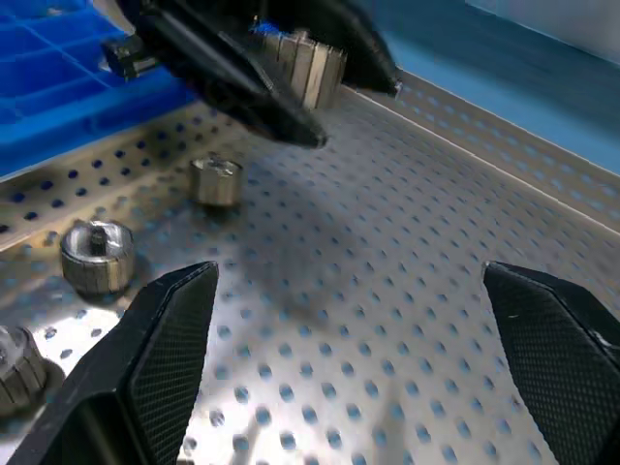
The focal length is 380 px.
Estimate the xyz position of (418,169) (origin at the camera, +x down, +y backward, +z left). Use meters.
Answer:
(-0.055, -0.323, -0.095)

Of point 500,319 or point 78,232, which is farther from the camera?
point 78,232

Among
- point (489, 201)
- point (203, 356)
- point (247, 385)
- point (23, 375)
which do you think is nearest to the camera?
point (203, 356)

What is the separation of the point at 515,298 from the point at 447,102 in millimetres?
301

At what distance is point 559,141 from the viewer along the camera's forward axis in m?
0.373

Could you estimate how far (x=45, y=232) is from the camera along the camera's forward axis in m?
0.222

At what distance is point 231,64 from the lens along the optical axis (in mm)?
123

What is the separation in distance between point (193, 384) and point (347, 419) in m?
0.127

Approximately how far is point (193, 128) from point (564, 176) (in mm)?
305

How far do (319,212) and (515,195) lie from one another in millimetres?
177

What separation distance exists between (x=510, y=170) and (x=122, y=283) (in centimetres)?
32.0

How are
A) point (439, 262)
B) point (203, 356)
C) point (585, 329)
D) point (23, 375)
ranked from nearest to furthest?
point (585, 329) < point (203, 356) < point (23, 375) < point (439, 262)

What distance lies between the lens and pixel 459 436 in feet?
0.614

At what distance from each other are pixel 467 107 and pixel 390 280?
18.9 cm

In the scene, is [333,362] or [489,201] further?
[489,201]

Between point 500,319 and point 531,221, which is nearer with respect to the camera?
point 500,319

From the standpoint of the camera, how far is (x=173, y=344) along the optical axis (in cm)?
7.1

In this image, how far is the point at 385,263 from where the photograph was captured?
25.1 cm

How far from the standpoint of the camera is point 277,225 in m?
0.257

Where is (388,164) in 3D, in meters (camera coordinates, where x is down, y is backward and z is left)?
(-0.059, -0.322, -0.070)

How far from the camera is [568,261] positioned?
0.279 meters

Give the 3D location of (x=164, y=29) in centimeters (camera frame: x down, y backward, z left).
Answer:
(-7.0, -12.8, 4.8)

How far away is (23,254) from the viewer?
0.212 meters
